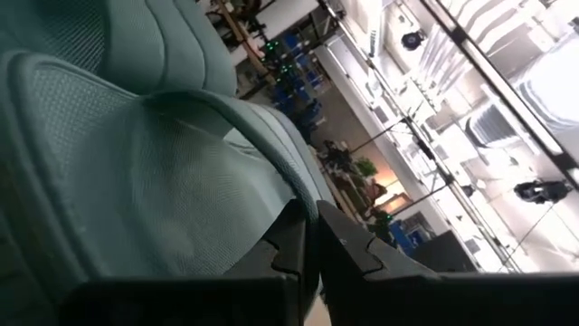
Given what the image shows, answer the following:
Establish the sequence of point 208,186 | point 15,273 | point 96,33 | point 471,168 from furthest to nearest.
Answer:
point 471,168, point 208,186, point 96,33, point 15,273

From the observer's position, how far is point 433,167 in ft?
14.33

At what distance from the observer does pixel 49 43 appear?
0.372ft

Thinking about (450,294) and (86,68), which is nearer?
(450,294)

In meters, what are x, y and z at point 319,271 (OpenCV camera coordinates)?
(0.010, 0.034, 0.091)

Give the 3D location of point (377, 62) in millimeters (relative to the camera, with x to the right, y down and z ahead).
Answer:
(1440, -1571, 4739)

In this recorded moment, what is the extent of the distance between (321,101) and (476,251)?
10.438 feet

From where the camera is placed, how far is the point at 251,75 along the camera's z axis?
351.2 centimetres

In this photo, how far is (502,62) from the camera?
9.084 feet

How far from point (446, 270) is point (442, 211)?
175.8cm

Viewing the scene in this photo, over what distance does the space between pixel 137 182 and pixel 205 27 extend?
0.10m

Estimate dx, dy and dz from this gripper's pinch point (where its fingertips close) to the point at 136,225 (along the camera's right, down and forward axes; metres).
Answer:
(-0.068, 0.006, 0.002)

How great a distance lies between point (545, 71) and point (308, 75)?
331.0cm

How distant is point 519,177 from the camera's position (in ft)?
12.36

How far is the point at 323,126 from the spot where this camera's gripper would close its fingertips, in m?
4.88

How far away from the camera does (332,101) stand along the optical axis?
16.101ft

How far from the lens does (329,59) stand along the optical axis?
16.241 feet

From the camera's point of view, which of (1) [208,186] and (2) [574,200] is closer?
(1) [208,186]

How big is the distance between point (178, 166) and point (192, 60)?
0.174ft

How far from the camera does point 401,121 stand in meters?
4.61

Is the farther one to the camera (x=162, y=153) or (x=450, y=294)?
(x=162, y=153)

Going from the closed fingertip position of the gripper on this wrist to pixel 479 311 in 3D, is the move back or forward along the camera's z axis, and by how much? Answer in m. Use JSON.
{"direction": "back", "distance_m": 0.073}

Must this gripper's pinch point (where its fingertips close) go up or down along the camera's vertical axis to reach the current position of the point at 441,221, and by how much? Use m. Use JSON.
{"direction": "down", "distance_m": 0.861}

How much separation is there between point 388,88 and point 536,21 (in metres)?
2.33

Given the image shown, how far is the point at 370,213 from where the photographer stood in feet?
10.42

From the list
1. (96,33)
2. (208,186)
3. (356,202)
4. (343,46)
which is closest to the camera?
(96,33)

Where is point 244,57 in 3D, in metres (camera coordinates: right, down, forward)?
(-0.497, -1.171, 3.350)
